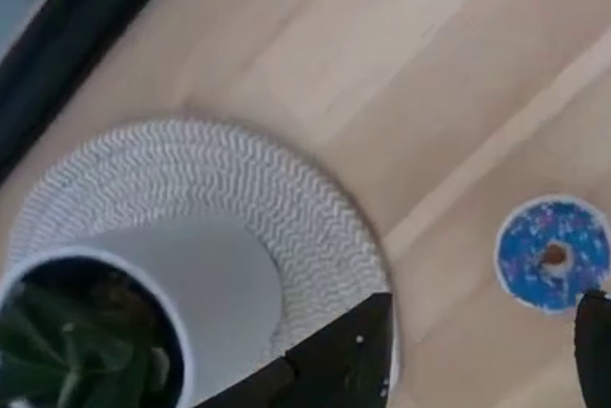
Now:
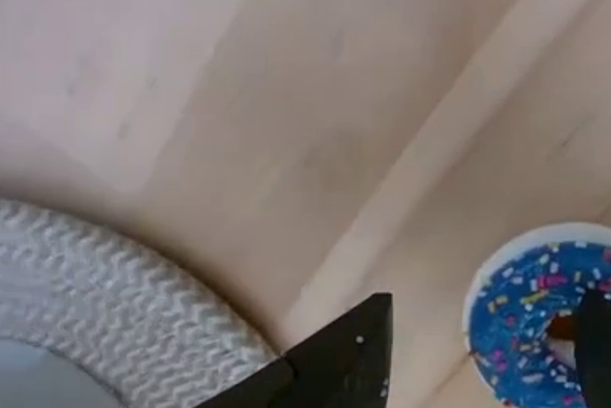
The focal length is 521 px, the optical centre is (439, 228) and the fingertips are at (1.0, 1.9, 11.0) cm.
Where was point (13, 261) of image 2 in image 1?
[248, 167]
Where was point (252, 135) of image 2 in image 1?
[400, 123]
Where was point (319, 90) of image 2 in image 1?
[443, 106]
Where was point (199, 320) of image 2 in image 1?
[344, 221]
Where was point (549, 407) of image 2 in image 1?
[539, 298]
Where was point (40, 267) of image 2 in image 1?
[262, 173]
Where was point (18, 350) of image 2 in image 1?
[226, 224]
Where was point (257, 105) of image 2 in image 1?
[407, 108]
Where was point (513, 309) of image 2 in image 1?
[525, 234]
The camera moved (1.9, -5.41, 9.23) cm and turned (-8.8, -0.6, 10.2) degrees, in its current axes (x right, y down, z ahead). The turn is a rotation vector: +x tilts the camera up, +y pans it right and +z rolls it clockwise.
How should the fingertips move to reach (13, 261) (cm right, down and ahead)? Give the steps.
In image 1: (248, 167)
Lens distortion: small
Without the rotation = (248, 167) rotated by (8.8, 0.6, -10.2) degrees = (234, 120)
Disparity in x = 234 - 13 = 221 px
Pixels from centre = 234 - 439 = -205 px
Depth = (focal length * move right - pixels from centre * move ahead) / disparity = (521 * 1.9 - (-205) * 9.23) / 221 = (989.9 - (-1892.15)) / 221 = 2882.05 / 221 = 13.0 cm
Right of the camera: about -10.8 cm
Down from the camera: about 0.8 cm
Offset = (right, down, depth) - fingertips = (-10.8, 0.8, 13.0) - (1.0, 1.9, 11.0) = (-11.8, -1.1, 2.0) cm
Is that point where the fingertips would close? no
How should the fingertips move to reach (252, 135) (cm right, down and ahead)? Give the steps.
In image 1: (400, 123)
Lens distortion: small
Without the rotation = (400, 123) rotated by (8.8, 0.6, -10.2) degrees = (378, 46)
Disparity in x = 378 - 252 = 126 px
Pixels from centre = 378 - 439 = -61 px
Depth = (focal length * move right - pixels from centre * move ahead) / disparity = (521 * 1.9 - (-61) * 9.23) / 126 = (989.9 - (-563.03)) / 126 = 1552.93 / 126 = 12.3 cm
Right of the camera = (x - centre x) * depth / focal length = (252 - 439) * 12.3 / 521 = -4.4 cm
Down from the camera = (y - centre y) * depth / focal length = (135 - 228) * 12.3 / 521 = -2.2 cm
Offset = (right, down, depth) - fingertips = (-4.4, -2.2, 12.3) - (1.0, 1.9, 11.0) = (-5.4, -4.1, 1.3) cm
Is that point where the fingertips would close? no
